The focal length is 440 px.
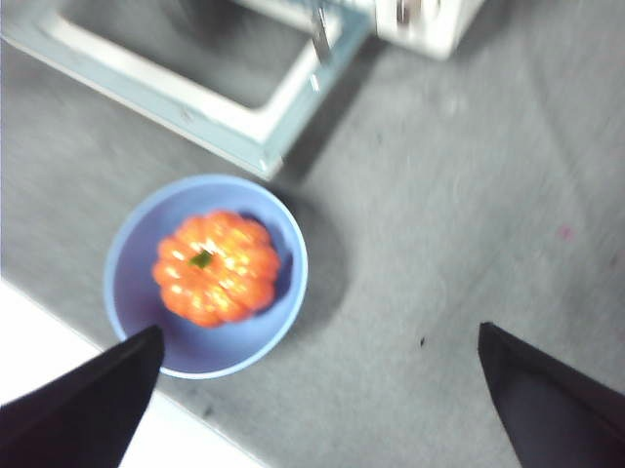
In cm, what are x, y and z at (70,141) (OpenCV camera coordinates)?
(-22.3, -8.1, 39.5)

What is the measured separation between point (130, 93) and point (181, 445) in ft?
0.890

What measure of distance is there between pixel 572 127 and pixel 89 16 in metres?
0.454

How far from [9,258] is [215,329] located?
197 millimetres

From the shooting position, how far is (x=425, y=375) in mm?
309

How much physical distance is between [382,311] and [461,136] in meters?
0.155

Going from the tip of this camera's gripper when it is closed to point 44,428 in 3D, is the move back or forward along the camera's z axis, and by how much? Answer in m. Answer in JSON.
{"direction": "back", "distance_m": 0.046}

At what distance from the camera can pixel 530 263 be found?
0.321m

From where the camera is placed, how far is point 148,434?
0.320m

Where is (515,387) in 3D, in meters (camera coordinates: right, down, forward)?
(0.045, 0.036, 0.102)

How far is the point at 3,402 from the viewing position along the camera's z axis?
33.7 cm

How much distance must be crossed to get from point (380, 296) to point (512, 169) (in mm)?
143

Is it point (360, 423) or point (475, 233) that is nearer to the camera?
point (360, 423)

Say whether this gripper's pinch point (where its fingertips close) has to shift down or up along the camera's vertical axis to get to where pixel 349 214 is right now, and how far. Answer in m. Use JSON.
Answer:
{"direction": "up", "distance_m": 0.044}

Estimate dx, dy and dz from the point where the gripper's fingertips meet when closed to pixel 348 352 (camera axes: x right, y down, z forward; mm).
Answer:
(19, 57, 196)

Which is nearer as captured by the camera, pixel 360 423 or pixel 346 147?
pixel 360 423

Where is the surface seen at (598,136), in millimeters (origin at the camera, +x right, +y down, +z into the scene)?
(214, -75, 342)

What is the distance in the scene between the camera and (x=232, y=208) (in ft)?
1.092

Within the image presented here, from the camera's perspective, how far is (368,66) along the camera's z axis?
0.383 metres

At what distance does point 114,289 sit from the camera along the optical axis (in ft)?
0.966

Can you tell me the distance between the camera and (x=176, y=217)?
32.6cm

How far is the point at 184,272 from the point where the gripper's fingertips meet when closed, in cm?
19.0

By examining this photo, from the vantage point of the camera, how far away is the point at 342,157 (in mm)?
362

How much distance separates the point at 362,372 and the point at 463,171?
0.173 m

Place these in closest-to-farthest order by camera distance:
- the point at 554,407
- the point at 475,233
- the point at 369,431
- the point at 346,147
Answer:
the point at 554,407 → the point at 369,431 → the point at 475,233 → the point at 346,147

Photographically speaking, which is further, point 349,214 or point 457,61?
point 457,61

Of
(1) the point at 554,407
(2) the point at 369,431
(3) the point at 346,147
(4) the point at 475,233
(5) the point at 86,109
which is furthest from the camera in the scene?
(5) the point at 86,109
